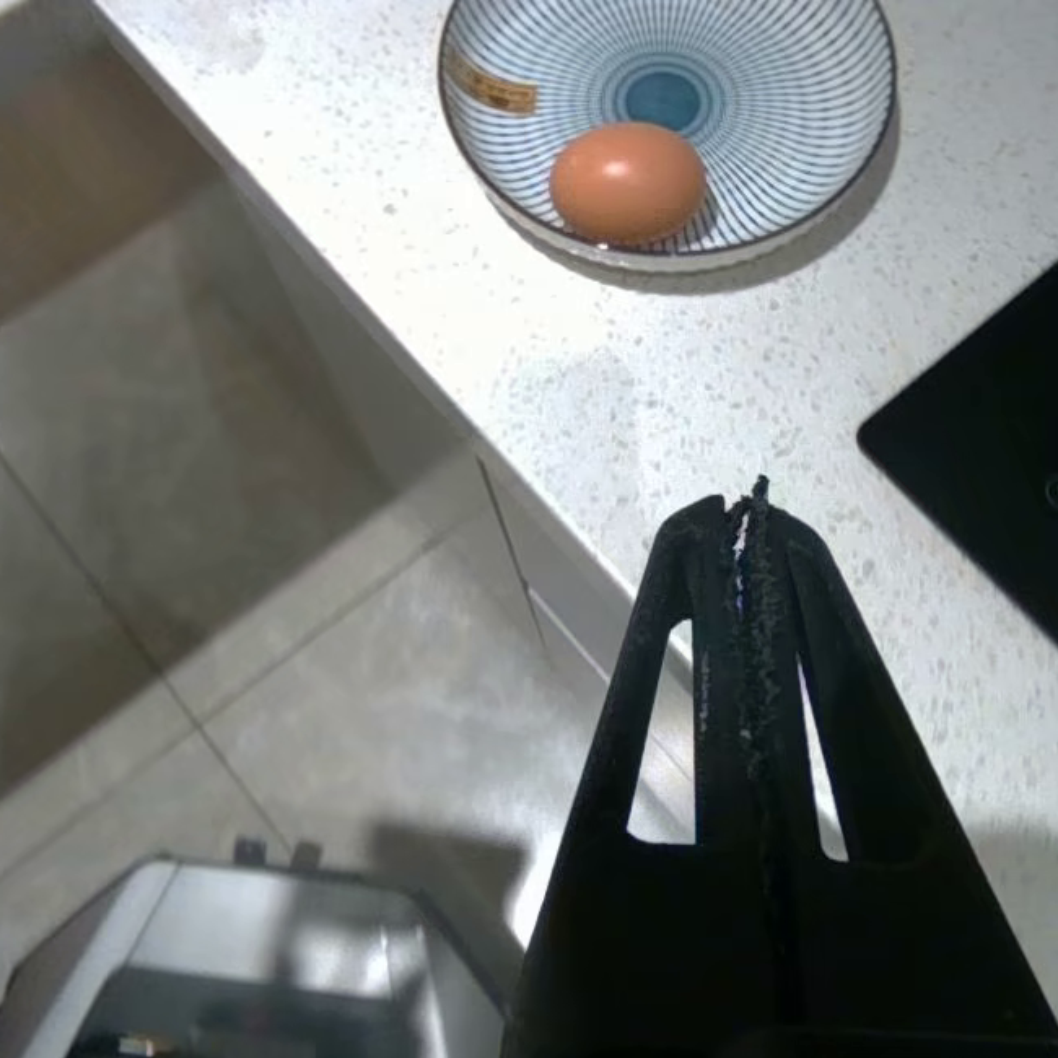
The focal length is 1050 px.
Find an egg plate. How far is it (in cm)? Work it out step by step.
Pixel: (759, 67)
Edge pixels: (454, 141), (883, 141)
Apparent size = 883 − 454 = 429 px
Physical size ≈ 16.9 cm
Depth = focal length × physical size / apparent size = 1050 × 16.9 / 429 = 41.4 cm
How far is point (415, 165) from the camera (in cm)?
43.7
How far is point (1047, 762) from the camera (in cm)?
36.4
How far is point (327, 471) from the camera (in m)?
1.339
